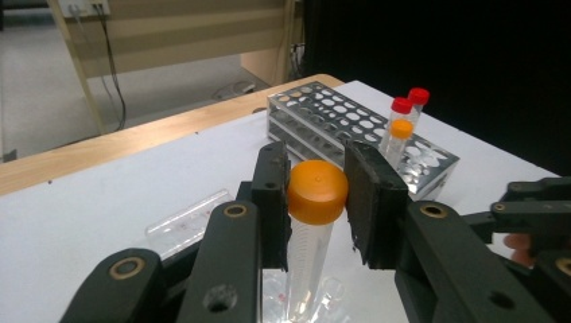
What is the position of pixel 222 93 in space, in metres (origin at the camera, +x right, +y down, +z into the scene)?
(-0.447, -0.488, 2.089)

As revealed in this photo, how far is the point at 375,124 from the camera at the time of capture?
386mm

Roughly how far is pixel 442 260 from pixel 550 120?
109.6cm

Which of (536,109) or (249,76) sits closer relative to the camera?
(536,109)

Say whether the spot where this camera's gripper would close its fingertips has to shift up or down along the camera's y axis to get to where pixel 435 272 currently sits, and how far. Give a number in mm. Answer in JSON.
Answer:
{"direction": "down", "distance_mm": 19}

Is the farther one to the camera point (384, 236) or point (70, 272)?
point (70, 272)

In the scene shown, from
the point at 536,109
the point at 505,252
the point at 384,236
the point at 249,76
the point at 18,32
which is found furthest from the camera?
the point at 18,32

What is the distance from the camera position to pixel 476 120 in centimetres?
101.9

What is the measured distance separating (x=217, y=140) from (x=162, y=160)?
0.087 meters

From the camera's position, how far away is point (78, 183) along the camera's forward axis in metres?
0.364

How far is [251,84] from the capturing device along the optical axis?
7.386ft

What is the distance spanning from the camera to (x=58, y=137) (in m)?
1.567

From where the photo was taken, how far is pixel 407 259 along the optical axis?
0.240 feet

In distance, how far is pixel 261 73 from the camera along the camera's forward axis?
223.7 cm

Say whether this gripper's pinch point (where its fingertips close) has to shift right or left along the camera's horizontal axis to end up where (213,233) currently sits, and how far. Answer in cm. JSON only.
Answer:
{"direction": "left", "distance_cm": 2.5}

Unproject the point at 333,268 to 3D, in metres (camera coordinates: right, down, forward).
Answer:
(0.049, 0.110, 0.300)

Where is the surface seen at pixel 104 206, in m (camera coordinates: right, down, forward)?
(-0.211, 0.052, 0.339)

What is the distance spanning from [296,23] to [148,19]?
0.858 meters

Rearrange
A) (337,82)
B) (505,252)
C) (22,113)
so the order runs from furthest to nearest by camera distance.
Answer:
1. (22,113)
2. (337,82)
3. (505,252)

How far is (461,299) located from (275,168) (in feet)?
0.181

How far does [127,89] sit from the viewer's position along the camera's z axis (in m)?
2.030

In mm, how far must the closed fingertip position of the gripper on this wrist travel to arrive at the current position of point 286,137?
327

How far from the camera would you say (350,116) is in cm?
39.8

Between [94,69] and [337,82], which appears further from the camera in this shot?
[94,69]

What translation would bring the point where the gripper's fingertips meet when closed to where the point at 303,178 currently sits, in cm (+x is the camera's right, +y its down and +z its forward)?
(-0.4, 0.3, -2.0)

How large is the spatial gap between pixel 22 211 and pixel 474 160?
0.615m

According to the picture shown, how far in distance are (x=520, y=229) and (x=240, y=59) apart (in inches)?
102.52
